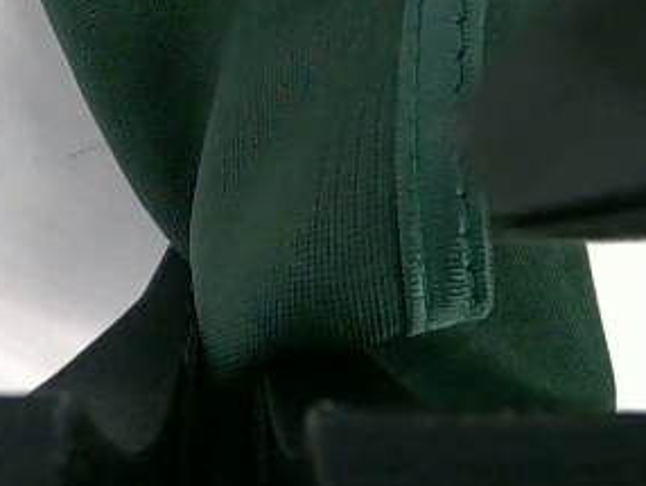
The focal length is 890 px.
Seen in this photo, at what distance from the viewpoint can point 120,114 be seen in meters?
0.141

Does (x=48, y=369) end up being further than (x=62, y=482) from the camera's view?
Yes

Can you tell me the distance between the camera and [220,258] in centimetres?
10.6

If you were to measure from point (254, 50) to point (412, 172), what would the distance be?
0.037m

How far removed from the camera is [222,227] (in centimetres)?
10.9

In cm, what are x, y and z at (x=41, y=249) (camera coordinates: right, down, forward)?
(-5.1, 0.1, 15.9)

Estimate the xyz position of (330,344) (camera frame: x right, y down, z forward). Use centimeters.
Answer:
(0.1, 1.0, 9.5)

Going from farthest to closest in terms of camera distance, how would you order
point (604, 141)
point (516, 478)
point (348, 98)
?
1. point (348, 98)
2. point (604, 141)
3. point (516, 478)

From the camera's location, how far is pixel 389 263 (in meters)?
0.093

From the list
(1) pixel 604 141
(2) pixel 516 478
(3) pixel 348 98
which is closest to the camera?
(2) pixel 516 478

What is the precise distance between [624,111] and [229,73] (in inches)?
3.01

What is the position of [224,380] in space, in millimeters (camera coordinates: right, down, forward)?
(-11, 14, 96)

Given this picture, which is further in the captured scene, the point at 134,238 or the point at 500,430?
the point at 134,238

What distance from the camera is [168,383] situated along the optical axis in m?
0.085

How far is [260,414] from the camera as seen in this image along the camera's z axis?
81mm

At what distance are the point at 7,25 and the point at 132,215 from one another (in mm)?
40

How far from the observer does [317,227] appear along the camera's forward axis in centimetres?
9.6

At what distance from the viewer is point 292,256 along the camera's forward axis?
0.315 ft

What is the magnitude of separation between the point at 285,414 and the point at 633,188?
3.5 centimetres

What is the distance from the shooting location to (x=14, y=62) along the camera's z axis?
14.5cm

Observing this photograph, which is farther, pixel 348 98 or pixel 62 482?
pixel 348 98

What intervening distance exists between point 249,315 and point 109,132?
0.194ft
